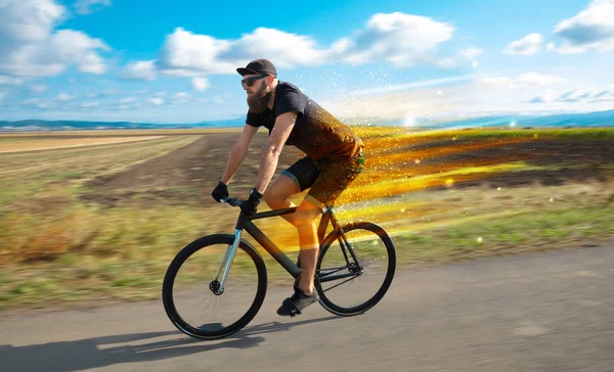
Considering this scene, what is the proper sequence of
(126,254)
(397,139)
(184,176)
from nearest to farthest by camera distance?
(126,254) → (184,176) → (397,139)

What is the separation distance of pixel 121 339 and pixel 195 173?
52.8 feet

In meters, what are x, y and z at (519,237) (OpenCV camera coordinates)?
(2.92, 0.71, 7.54)

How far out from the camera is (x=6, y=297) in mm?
5125

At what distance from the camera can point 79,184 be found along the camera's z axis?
16891mm

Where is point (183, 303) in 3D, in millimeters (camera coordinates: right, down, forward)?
(-939, 892, 4172)

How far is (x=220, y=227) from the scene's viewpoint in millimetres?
9719

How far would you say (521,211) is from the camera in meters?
10.4

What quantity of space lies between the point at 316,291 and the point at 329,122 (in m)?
1.44

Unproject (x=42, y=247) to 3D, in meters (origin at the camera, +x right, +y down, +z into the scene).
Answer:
(-3.96, 0.93, 8.20)

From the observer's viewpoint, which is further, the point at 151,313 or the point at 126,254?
the point at 126,254

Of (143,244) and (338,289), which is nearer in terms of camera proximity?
(338,289)

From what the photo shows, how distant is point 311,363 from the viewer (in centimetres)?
355

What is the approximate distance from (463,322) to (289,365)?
1.48 meters

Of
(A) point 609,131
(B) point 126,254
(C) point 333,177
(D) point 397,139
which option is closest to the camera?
(C) point 333,177

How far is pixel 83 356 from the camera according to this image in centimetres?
374

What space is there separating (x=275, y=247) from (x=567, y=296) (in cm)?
257

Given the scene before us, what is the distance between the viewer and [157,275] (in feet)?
19.8

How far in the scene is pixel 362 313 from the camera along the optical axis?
15.5ft

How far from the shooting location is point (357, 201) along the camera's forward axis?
1324 cm

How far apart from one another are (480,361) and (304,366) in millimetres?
1118

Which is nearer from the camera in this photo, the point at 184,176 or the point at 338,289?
the point at 338,289

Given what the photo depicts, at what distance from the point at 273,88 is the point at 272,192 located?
802 millimetres
